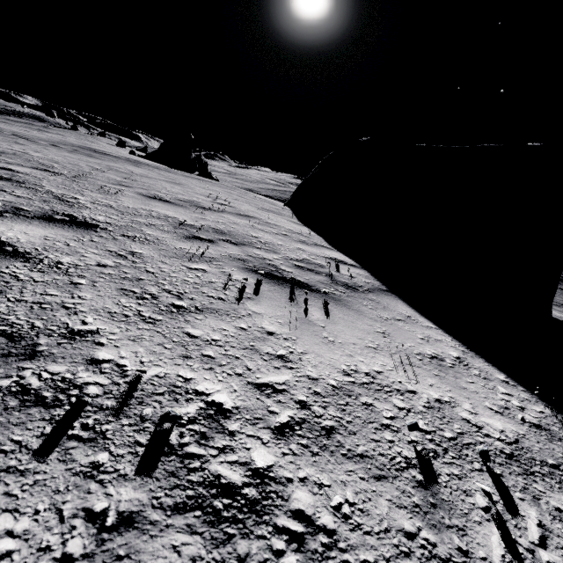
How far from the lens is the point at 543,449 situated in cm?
148

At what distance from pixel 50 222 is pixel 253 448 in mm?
2998

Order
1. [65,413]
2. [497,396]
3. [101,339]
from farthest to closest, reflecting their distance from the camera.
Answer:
[497,396]
[101,339]
[65,413]

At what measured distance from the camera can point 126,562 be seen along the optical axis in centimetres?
64

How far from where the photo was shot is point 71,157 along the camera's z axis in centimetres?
949

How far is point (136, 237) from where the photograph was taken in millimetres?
3027

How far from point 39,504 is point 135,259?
1.99 meters

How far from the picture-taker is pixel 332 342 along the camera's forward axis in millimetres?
1959

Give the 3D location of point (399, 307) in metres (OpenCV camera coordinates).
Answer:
(1.38, 0.30, 3.27)

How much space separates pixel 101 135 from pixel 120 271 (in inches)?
2934

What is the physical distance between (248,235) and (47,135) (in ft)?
91.7

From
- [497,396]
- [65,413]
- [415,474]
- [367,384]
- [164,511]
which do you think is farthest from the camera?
[497,396]

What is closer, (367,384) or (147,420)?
(147,420)

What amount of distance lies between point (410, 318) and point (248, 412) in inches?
94.5

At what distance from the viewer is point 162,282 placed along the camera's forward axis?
6.98ft

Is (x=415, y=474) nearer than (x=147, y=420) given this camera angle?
No

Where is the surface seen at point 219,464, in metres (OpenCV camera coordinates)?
(-0.20, 0.59, 0.91)

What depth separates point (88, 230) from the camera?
9.26 ft

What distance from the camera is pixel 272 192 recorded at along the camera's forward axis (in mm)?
76750

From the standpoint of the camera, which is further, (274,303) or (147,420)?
(274,303)

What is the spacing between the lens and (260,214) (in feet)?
25.5

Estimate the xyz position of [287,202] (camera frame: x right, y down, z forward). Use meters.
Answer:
(0.28, -3.91, 13.97)

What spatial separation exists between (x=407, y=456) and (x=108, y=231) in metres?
3.18
